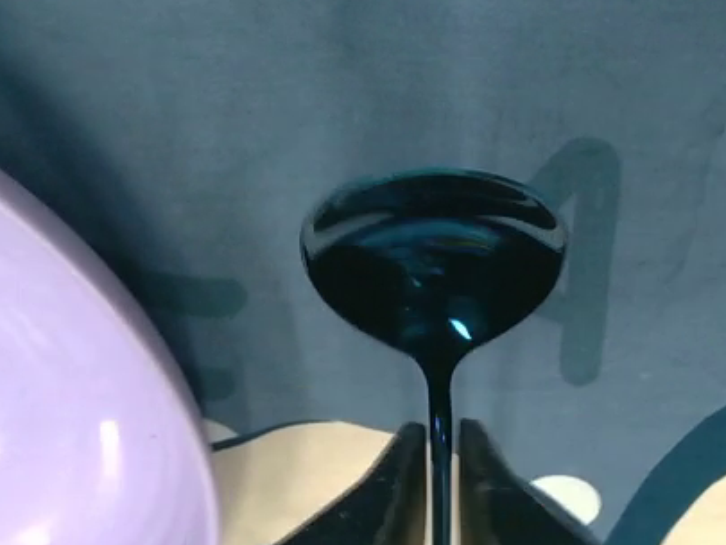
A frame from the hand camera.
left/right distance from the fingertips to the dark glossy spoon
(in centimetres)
0.1 centimeters to the left
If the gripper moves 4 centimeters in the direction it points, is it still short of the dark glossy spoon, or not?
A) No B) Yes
A)
